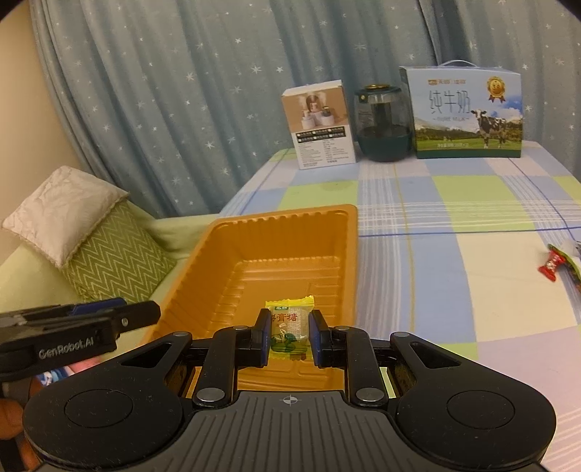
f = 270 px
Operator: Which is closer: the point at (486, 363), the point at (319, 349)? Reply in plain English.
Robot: When the point at (486, 363) and the point at (319, 349) are compared by distance to the camera, the closer is the point at (319, 349).
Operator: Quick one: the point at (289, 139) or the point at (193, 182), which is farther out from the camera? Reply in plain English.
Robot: Of the point at (193, 182) and the point at (289, 139), the camera is farther from the point at (193, 182).
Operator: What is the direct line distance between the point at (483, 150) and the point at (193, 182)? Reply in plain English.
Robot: Going straight from the point at (483, 150) to the point at (193, 182) covers 1.049 meters.
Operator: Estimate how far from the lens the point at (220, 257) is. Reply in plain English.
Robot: The point at (220, 257) appears at a camera distance of 0.391 meters.
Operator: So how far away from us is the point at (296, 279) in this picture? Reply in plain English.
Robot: Seen from the camera, the point at (296, 279) lies at a depth of 0.358 meters.
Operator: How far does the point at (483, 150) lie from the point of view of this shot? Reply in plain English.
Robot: From the lens, the point at (483, 150) is about 0.462 meters away.
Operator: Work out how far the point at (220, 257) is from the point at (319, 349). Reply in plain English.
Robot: Measured point to point, the point at (220, 257) and the point at (319, 349) are 0.316 meters apart.
